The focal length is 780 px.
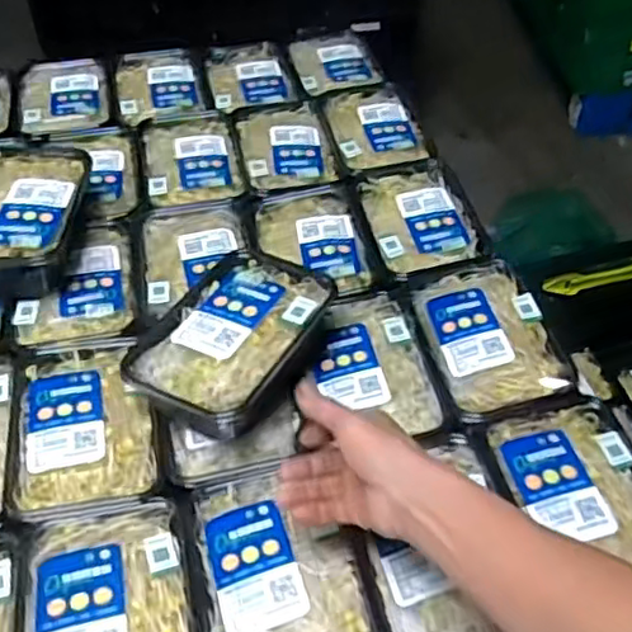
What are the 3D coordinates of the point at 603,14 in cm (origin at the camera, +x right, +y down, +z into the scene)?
(74.3, -78.1, 192.4)

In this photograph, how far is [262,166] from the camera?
0.917 m

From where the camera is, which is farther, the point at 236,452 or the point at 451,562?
the point at 236,452

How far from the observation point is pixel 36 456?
2.164ft

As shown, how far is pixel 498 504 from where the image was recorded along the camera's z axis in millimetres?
437

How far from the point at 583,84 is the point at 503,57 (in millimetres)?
279

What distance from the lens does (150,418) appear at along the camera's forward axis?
2.270ft

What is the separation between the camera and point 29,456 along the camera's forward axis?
66.0cm

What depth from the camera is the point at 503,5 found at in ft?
7.460

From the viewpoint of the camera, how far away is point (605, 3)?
1.898m

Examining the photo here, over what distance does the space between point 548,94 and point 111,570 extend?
2017 millimetres

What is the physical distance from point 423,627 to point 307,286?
0.995ft

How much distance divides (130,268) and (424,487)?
1.515 ft

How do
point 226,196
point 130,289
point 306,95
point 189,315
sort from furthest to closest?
point 306,95 → point 226,196 → point 130,289 → point 189,315

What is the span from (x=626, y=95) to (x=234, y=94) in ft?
4.809

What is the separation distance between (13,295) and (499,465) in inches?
19.27

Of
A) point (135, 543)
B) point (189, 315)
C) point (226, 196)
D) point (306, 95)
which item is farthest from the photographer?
point (306, 95)

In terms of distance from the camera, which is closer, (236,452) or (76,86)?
(236,452)

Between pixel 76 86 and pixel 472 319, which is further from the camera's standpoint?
pixel 76 86

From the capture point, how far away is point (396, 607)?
561mm

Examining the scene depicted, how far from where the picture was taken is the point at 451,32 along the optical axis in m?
2.232

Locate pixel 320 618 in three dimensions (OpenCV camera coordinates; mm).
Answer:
(4, 213, 562)

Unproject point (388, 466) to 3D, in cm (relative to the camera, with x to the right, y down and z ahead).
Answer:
(4.6, 9.3, 48.3)
